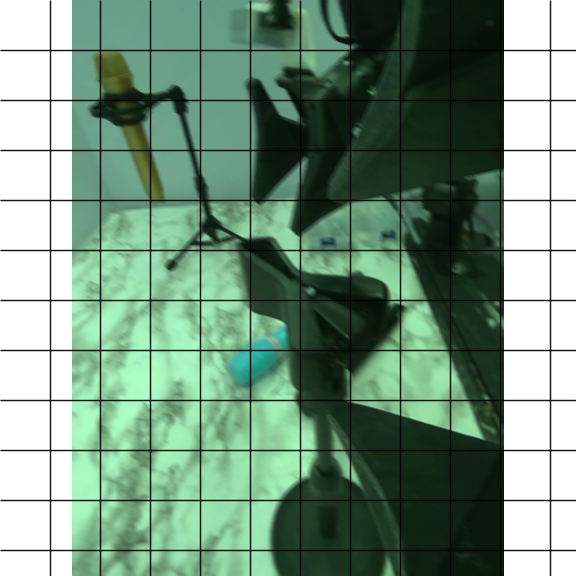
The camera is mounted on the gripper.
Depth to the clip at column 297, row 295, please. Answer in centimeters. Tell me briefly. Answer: Maybe 14.1 cm.
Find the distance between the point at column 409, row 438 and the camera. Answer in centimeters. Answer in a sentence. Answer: I'd say 11.2 cm.
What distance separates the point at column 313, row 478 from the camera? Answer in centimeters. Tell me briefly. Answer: Depth: 24.4 cm.
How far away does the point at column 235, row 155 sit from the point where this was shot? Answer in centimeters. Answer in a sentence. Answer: It's 88.3 cm away.
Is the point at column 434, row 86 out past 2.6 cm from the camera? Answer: yep
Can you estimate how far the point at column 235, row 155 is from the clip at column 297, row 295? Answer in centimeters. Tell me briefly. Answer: roughly 82.5 cm
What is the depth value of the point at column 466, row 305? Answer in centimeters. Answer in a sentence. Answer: It's about 55.7 cm away.
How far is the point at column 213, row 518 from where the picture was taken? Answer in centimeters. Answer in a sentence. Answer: It's 35.6 cm away.
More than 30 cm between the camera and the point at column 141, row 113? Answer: yep
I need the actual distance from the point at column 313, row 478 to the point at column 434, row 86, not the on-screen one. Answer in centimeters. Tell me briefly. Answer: About 24.9 cm apart.
